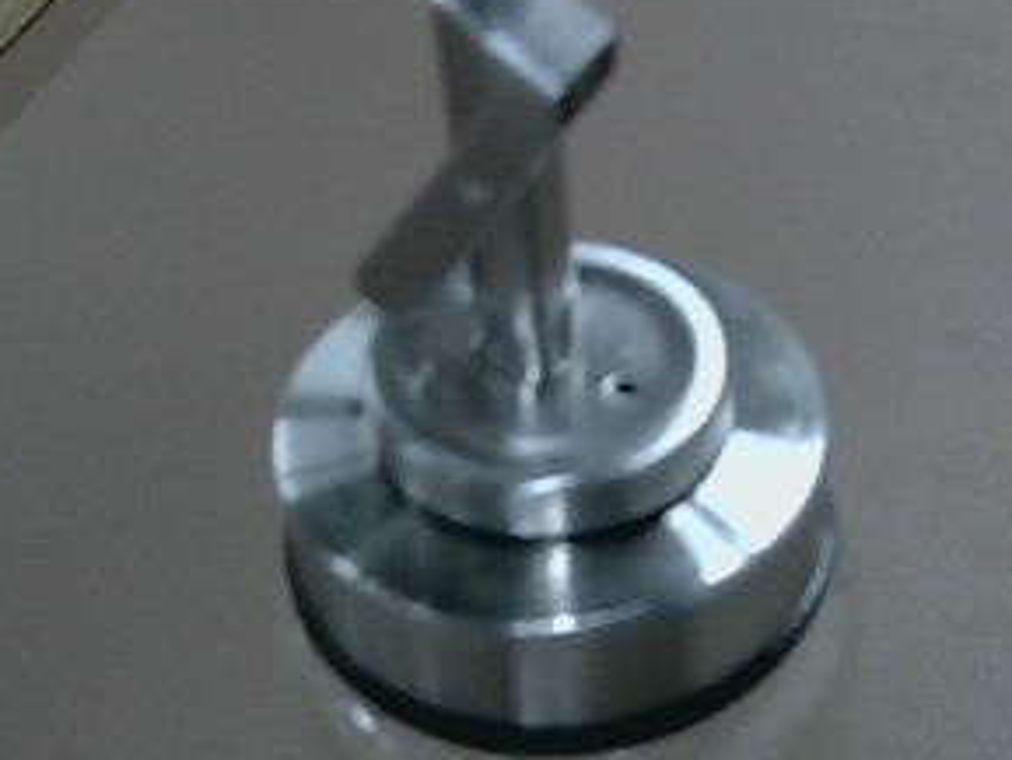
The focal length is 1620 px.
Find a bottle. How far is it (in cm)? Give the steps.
Position in the image: (548, 457)
Edges: (297, 626), (833, 572)
Apparent size = √((833 - 297)² + (626 - 572)²) = 539 px
True size ≈ 4.9 cm
Distance from the camera = focal length · true size / apparent size = 1620 · 4.9 / 539 = 14.7 cm
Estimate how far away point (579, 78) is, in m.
0.116
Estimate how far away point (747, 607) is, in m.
0.139
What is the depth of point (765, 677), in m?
0.144
